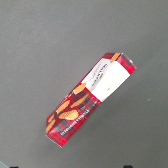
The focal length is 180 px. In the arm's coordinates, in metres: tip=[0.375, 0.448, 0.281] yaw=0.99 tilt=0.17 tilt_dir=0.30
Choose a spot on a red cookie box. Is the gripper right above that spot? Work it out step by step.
Red cookie box: pixel (88, 98)
Spot straight below the gripper: (62, 105)
Offset right in the picture ≈ 0.047 m
Offset up in the picture ≈ 0.027 m
Picture right, in the arm's axes = (cos(yaw), sin(yaw)) = (cos(0.99), sin(0.99)) = (0.549, 0.836)
Picture up, in the arm's axes = (-sin(yaw), cos(yaw)) = (-0.836, 0.549)
Move = offset right * picture right + offset up * picture up = 0.047 * (0.549, 0.836) + 0.027 * (-0.836, 0.549) = (0.003, 0.054) m
Goal = tip + move = (0.375, 0.448) + (0.003, 0.054) = (0.378, 0.502) m
Distance to move = sqrt(0.003^2 + 0.054^2) = 0.054 m
Lined up (within 0.02 m)? 0.054 >= 0.02, so no
